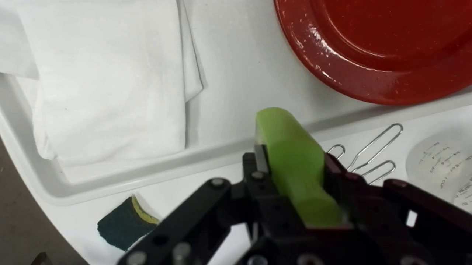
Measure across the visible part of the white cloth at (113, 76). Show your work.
Physical span ≈ 15.6 cm
Edges: (40, 83), (197, 69)
Span in the image = √((197 − 40)² + (83 − 69)²) = 158 px
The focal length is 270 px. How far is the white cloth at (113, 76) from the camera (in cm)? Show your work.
Depth = focal length × physical span / span in the image = 270 × 15.6 / 158 = 26.7 cm
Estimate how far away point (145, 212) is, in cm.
36.2
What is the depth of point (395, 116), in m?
0.28
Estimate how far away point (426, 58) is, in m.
0.27
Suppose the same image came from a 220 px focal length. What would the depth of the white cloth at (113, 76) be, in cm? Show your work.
Depth = focal length × physical span / span in the image = 220 × 15.6 / 158 = 21.7 cm
